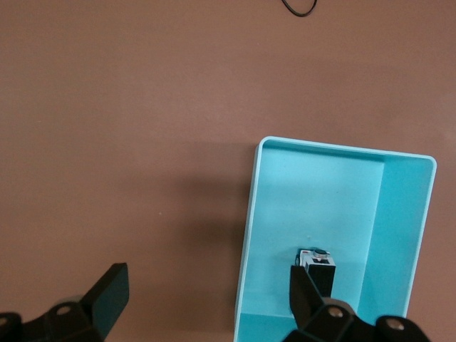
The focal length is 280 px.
Is it a move to the right to line the TCP up with the turquoise bin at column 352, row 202? Yes
How far forward until the jaws are level with the turquoise bin? Counting only the direction the gripper points, the turquoise bin is ahead of the jaw tips by 12.0 inches.
